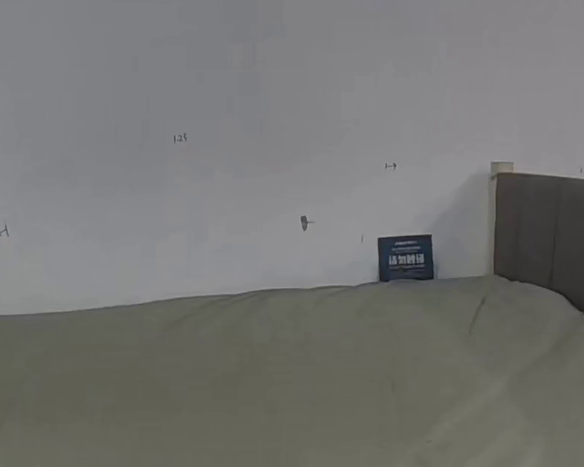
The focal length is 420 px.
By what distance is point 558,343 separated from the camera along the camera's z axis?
2.113 feet

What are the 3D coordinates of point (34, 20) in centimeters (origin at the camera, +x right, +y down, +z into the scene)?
(-79.0, -72.4, 108.7)

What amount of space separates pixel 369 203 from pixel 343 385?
2.384 feet

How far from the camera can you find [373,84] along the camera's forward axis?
3.943 ft

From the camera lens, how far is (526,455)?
0.406 metres

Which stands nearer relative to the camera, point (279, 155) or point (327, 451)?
point (327, 451)

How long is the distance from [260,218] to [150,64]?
0.566 meters

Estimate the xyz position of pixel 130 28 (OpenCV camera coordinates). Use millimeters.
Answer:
(-462, -633, 1123)

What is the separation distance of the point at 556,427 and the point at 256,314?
2.320 ft

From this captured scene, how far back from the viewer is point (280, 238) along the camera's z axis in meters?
1.244

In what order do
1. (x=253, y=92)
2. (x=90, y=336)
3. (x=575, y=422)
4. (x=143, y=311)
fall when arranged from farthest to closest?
1. (x=253, y=92)
2. (x=143, y=311)
3. (x=90, y=336)
4. (x=575, y=422)

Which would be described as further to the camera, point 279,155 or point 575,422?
point 279,155

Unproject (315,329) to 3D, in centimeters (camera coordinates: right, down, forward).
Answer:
(5.1, 20.0, 86.2)

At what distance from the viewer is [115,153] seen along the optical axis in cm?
117.1

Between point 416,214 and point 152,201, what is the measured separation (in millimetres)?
793

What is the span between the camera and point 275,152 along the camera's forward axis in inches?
47.64

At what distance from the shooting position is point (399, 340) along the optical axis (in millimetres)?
770

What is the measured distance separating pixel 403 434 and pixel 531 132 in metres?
1.173

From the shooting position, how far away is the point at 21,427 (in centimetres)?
50.1

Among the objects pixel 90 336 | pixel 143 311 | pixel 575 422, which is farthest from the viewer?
pixel 143 311

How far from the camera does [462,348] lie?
2.282 feet

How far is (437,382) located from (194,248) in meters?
0.834

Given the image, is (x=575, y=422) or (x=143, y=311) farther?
(x=143, y=311)
